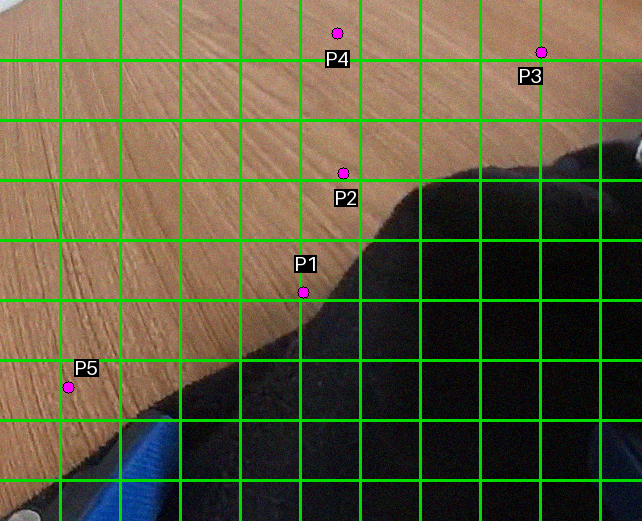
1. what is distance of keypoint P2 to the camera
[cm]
21.2 centimetres
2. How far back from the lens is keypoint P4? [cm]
27.8 centimetres
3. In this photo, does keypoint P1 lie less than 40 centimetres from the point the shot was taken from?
yep
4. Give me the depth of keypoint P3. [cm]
26.1 centimetres
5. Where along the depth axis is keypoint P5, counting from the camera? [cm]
16.4 centimetres
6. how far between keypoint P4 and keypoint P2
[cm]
11.8 centimetres
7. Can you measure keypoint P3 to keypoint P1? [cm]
20.6 centimetres
